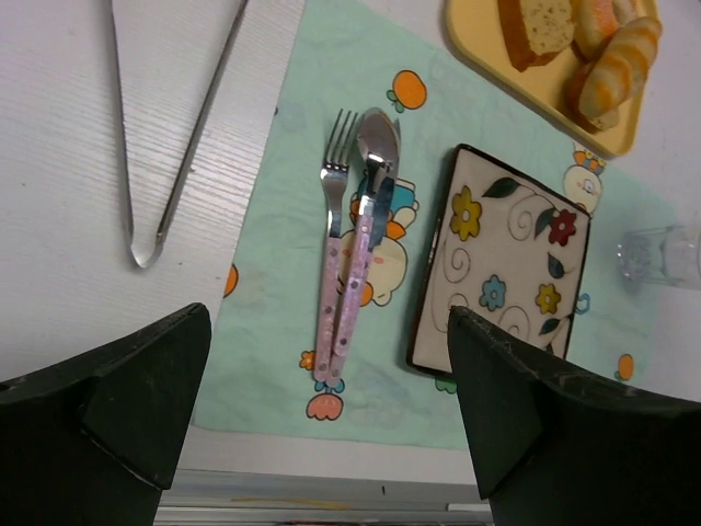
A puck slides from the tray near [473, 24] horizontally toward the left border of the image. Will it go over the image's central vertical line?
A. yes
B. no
A.
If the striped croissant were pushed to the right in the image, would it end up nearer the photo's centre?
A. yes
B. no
B.
